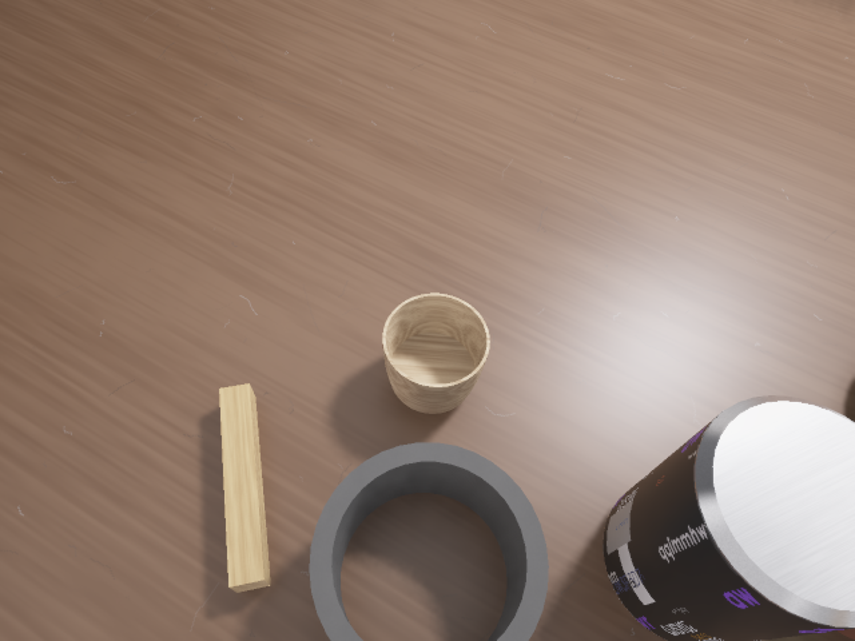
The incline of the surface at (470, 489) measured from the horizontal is 90 deg.
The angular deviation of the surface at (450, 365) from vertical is 90 deg.
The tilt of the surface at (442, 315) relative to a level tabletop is 86 deg.
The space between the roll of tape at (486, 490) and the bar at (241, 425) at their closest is 0.022 metres.
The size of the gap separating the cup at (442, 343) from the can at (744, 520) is 0.086 metres.
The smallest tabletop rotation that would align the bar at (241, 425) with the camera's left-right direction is 78 deg.
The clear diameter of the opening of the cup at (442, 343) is 0.049 metres.
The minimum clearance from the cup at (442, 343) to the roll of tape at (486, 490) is 0.029 metres.
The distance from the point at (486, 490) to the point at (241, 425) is 0.122 metres.
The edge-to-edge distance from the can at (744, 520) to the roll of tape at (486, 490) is 0.037 metres.
